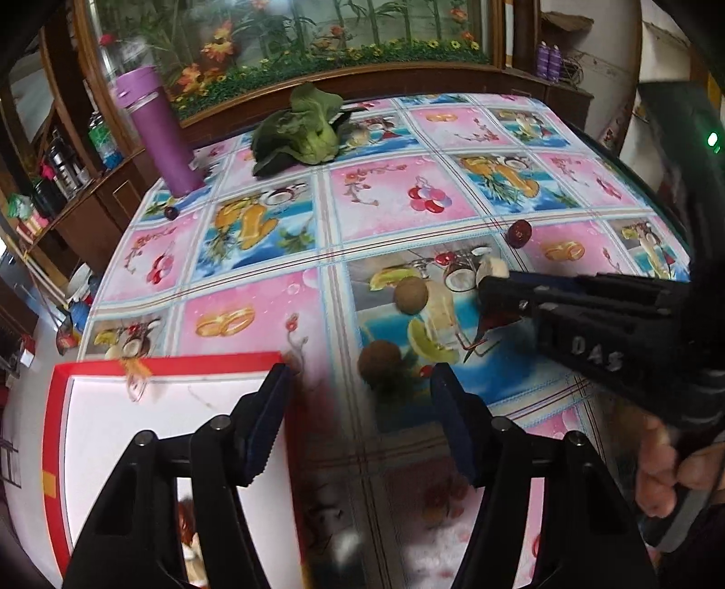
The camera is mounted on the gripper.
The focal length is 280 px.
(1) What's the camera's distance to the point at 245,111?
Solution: 0.869 meters.
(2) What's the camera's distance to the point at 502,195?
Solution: 0.242 meters.
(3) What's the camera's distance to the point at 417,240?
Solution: 0.217 meters.
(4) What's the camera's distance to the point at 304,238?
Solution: 0.235 meters.
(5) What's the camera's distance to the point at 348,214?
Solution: 0.246 meters.
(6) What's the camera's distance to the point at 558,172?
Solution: 0.267 meters.
